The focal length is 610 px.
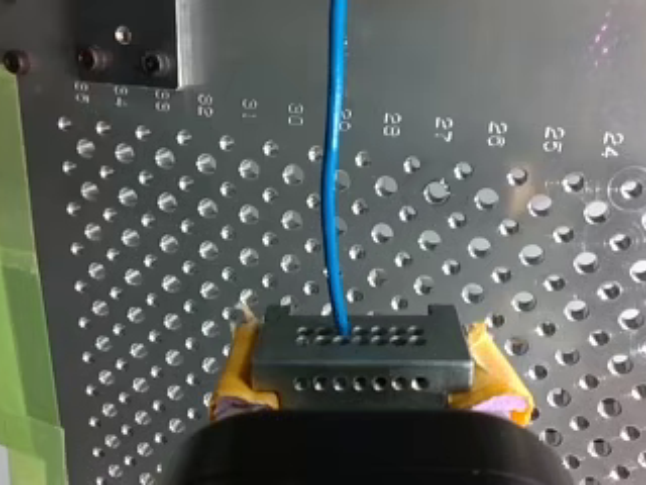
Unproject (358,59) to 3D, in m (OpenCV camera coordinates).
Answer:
(0.014, -0.069, 0.233)

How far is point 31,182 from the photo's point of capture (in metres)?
0.299

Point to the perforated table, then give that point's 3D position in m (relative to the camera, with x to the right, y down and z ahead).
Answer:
(574,263), at (0.097, 0.008, 0.230)

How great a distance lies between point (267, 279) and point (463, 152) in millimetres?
105

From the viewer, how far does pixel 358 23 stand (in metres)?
0.229

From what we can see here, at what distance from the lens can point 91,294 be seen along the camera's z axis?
0.308m

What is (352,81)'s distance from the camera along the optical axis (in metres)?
0.236

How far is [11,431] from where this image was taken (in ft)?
1.176

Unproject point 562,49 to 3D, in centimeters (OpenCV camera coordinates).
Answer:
(8.3, -6.7, 21.0)

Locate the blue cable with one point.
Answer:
(330,182)

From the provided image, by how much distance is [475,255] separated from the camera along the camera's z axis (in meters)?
0.242

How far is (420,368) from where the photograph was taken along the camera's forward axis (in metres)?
0.116

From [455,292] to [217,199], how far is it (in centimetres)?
11.1

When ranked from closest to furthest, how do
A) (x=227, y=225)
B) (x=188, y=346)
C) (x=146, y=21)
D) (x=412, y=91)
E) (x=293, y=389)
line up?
(x=293, y=389)
(x=412, y=91)
(x=146, y=21)
(x=227, y=225)
(x=188, y=346)

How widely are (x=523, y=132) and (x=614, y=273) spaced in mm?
64

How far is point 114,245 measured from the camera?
295 mm

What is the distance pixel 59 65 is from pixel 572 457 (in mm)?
280

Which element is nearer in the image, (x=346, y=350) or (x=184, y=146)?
(x=346, y=350)

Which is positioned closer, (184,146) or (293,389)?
(293,389)
